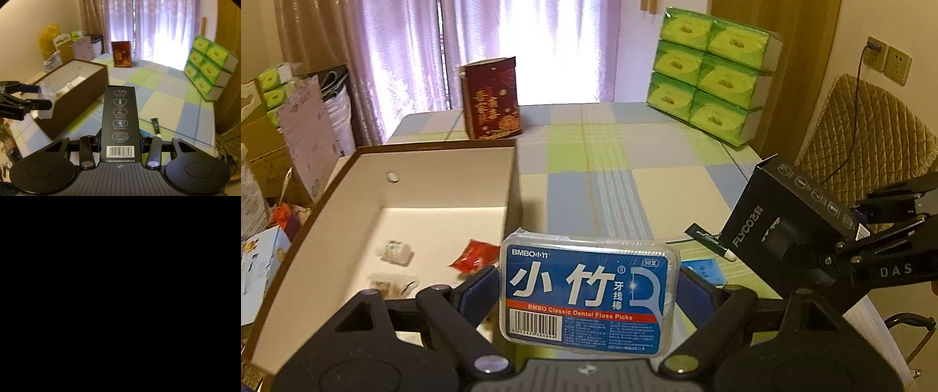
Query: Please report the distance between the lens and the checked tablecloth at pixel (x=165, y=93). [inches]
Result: 17.3 inches
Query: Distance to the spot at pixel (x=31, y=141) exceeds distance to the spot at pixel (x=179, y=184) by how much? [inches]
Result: 10.4 inches
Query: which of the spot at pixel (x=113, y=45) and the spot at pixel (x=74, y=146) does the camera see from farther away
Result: the spot at pixel (x=113, y=45)
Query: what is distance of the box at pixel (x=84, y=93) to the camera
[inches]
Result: 14.8 inches
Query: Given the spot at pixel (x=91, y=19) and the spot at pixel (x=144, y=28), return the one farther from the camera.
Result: the spot at pixel (x=91, y=19)
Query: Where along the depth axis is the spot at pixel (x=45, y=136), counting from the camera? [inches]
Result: 12.6 inches
